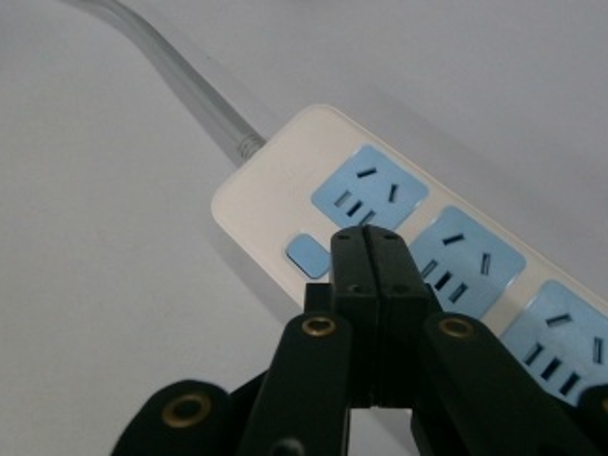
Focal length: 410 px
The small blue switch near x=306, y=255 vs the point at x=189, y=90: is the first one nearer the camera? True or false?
True.
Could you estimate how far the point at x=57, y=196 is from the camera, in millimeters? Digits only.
226
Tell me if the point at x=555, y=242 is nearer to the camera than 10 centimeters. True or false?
False.
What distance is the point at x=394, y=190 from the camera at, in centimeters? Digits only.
15.6
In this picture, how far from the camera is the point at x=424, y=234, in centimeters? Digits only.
14.7
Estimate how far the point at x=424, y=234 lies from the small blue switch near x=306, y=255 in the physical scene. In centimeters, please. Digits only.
4.4
